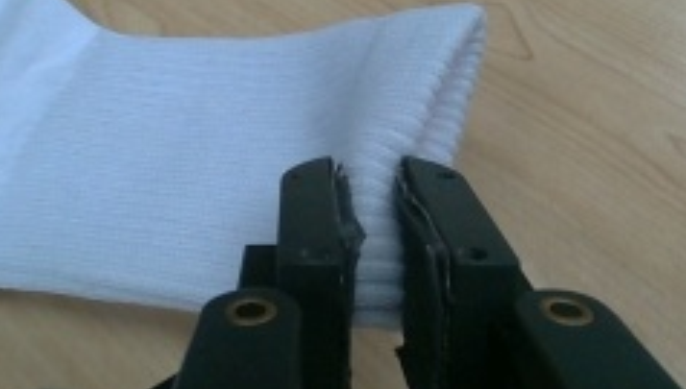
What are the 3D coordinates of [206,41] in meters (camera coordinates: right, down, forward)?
(-0.037, -0.041, 0.164)

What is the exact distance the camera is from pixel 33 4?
0.17 m

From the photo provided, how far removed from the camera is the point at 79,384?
128mm

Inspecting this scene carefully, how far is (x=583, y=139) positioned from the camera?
5.94 inches

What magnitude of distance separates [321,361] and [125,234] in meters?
0.06

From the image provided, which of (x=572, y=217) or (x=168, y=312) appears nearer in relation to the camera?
(x=168, y=312)

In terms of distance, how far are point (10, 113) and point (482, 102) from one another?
118mm

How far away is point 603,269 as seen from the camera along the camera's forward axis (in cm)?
13.7

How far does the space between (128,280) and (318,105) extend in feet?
0.19

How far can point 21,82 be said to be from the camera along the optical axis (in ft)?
0.52

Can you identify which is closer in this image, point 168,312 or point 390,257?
point 390,257

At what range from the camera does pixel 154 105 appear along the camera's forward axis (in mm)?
149

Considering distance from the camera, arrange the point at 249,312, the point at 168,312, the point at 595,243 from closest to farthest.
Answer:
the point at 249,312 → the point at 168,312 → the point at 595,243

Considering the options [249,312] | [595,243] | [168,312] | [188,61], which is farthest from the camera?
[188,61]

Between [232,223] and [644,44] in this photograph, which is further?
[644,44]

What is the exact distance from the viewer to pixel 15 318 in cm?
12.8

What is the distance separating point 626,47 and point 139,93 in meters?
0.12

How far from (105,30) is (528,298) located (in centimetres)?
14.1

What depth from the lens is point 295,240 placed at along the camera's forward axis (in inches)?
3.20

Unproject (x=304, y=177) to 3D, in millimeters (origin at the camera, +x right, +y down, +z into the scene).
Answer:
(-6, -3, 99)

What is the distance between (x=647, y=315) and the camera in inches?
5.20

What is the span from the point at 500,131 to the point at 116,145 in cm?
9.0

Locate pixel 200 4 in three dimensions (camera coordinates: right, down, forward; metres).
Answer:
(-0.040, -0.054, 0.173)
